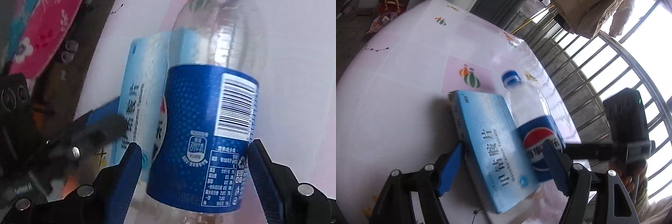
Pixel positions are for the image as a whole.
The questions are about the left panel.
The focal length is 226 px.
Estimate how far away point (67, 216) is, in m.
0.058
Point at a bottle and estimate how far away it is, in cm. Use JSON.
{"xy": [210, 127], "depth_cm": 11.1}
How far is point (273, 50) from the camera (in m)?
0.170
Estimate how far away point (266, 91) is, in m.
0.165
